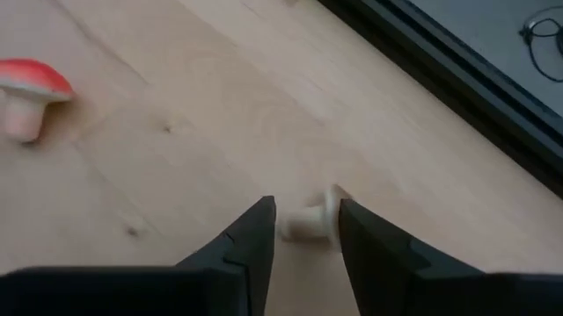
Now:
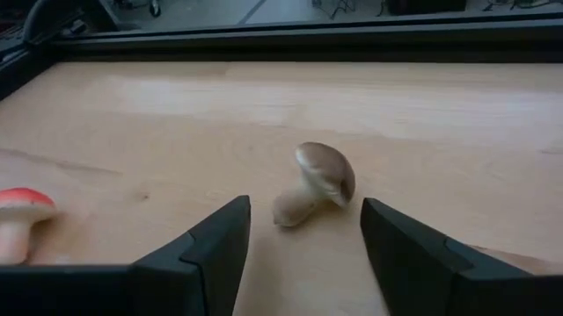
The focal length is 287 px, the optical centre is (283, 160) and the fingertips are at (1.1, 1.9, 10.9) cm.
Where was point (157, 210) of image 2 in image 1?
[175, 151]
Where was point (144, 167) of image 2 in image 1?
[173, 90]
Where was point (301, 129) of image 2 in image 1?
[334, 136]
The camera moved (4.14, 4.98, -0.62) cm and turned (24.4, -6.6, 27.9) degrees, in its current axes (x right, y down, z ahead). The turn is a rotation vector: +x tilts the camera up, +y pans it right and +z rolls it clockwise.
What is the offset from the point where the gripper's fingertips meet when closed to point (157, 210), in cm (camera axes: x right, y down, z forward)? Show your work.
In image 1: (175, 151)
Lens distortion: small
Corrected for the turn = (175, 151) rotated by (-24.4, 6.6, -27.9) degrees = (240, 323)
Disparity in y = 323 - 210 = 113 px
Pixels from centre = 323 - 160 = 163 px
Depth = (focal length · move down - pixels from centre · move ahead) / disparity = (287 · 4.98 - 163 · (-0.62)) / 113 = (1429.26 - (-101.06)) / 113 = 1530.32 / 113 = 13.5 cm
Right of the camera = (x - centre x) · depth / focal length = (157 - 283) · 13.5 / 287 = -5.9 cm
Down from the camera = (y - centre y) · depth / focal length = (210 - 160) · 13.5 / 287 = 2.4 cm
Offset = (right, down, depth) - fingertips = (-5.9, 2.4, 13.5) - (1.1, 1.9, 10.9) = (-7.0, 0.5, 2.6) cm
If I closed now, would that point be between the fingertips? no
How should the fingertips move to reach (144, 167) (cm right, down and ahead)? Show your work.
In image 1: (173, 90)
Lens distortion: small
Corrected for the turn = (173, 90) rotated by (-24.4, 6.6, -27.9) degrees = (216, 261)
Disparity in y = 261 - 167 = 94 px
Pixels from centre = 261 - 160 = 101 px
Depth = (focal length · move down - pixels from centre · move ahead) / disparity = (287 · 4.98 - 101 · (-0.62)) / 94 = (1429.26 - (-62.62)) / 94 = 1491.88 / 94 = 15.9 cm
Right of the camera = (x - centre x) · depth / focal length = (144 - 283) · 15.9 / 287 = -7.7 cm
Down from the camera = (y - centre y) · depth / focal length = (167 - 160) · 15.9 / 287 = 0.4 cm
Offset = (right, down, depth) - fingertips = (-7.7, 0.4, 15.9) - (1.1, 1.9, 10.9) = (-8.8, -1.5, 5.0) cm
If I closed now, would that point be between the fingertips? no
